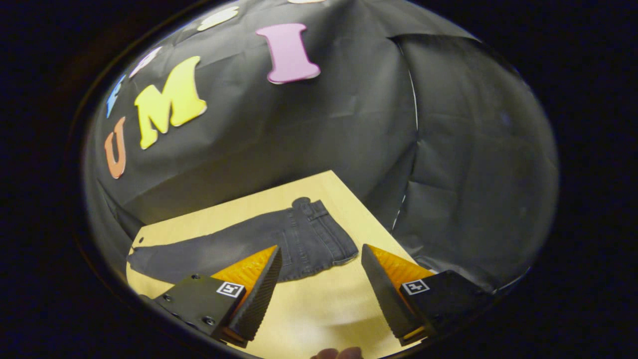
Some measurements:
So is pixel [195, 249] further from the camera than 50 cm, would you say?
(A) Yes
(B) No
B
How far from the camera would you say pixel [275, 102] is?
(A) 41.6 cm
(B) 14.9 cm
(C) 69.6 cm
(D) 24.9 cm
A
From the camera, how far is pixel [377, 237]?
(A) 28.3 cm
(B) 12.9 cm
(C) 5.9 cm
A
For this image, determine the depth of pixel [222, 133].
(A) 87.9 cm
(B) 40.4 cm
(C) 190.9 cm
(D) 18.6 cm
B
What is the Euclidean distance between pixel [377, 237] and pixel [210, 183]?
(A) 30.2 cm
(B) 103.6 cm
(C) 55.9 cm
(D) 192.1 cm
C
